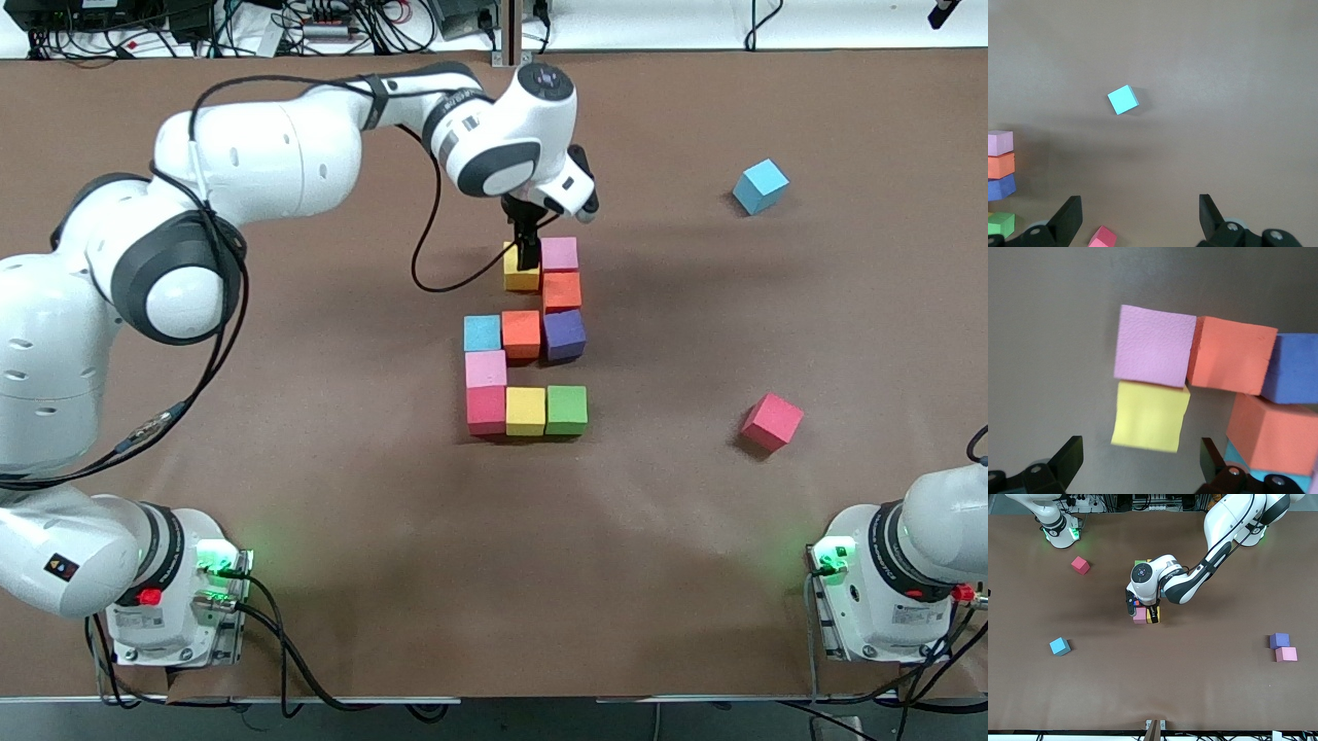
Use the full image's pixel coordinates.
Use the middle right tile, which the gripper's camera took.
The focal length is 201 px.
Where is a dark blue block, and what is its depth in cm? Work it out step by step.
Pixel: (1295, 371)
Edges: (1289, 333), (1289, 403)
Apparent size = 403 - 333 = 70 px
Physical size: about 6.1 cm
Distance = focal length * physical size / apparent size = 201 * 6.1 / 70 = 17.5 cm
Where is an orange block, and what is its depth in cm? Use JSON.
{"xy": [1230, 356], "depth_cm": 16.7}
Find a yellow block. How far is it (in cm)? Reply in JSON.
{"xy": [1150, 416], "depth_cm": 17.7}
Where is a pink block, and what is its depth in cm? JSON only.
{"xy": [1154, 344], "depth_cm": 16.1}
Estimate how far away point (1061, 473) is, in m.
0.116
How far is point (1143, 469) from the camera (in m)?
0.260
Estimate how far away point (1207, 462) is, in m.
0.130
